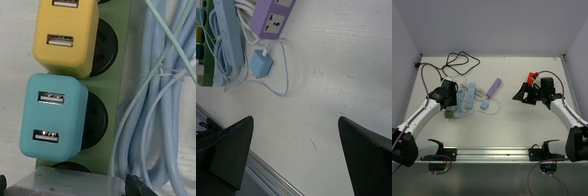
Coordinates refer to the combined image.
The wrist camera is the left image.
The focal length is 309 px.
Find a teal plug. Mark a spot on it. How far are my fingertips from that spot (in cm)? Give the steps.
Where the fingertips would meet: at (67, 180), depth ≈ 14.8 cm
Teal plug: at (55, 120), depth ≈ 14.2 cm
Ahead = object depth − fingertip depth = 14.2 − 14.8 = -0.6 cm
Right of the fingertips ≈ -0.6 cm
Down from the fingertips ≈ -2.8 cm
Straight-line distance = √(ahead² + right² + down²) = √((-0.6)² + (-0.6)² + (-2.8)²) = 2.9 cm
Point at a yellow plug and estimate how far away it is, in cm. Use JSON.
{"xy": [64, 28], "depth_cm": 14.0}
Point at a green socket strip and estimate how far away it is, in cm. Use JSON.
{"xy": [115, 87], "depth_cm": 18.5}
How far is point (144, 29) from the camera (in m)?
0.211
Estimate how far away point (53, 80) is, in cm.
14.2
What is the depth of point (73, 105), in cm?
14.2
